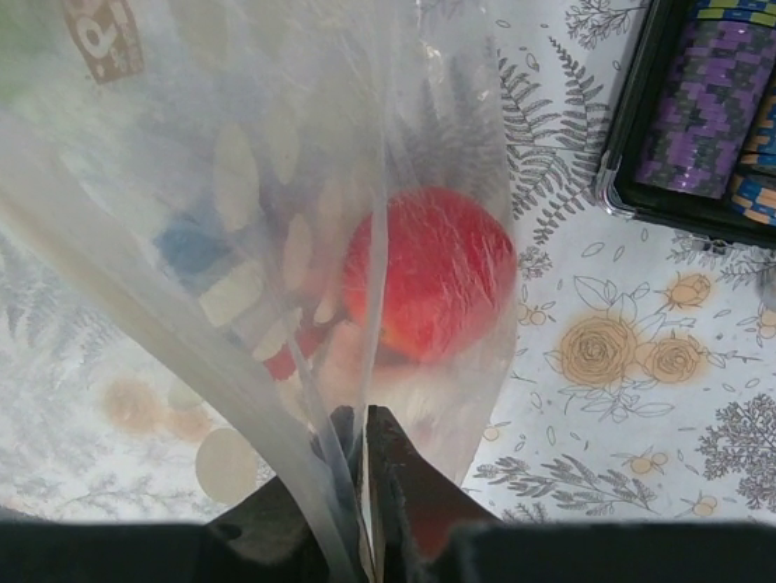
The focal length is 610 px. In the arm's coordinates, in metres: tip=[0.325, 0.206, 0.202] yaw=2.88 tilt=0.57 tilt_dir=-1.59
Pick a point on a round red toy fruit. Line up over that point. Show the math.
Round red toy fruit: pixel (451, 251)
Going straight down, the gripper lands at: (410, 288)
Gap right in the picture ≈ 0.019 m
Gap up in the picture ≈ 0.015 m
Picture right, in the arm's axes = (cos(yaw), sin(yaw)) = (cos(2.88), sin(2.88)) = (-0.966, 0.259)
Picture up, in the arm's axes = (-sin(yaw), cos(yaw)) = (-0.259, -0.966)
Move = gap right × picture right + gap up × picture up = 0.019 × (-0.966, 0.259) + 0.015 × (-0.259, -0.966) = (-0.022, -0.010) m
Goal = tip + move = (0.325, 0.206) + (-0.022, -0.010) = (0.303, 0.196) m
Length of the move = √((-0.022)² + (-0.010)²) = 0.024 m
Lined up already (within 0.02 m)? 0.024 ≥ 0.02, so no
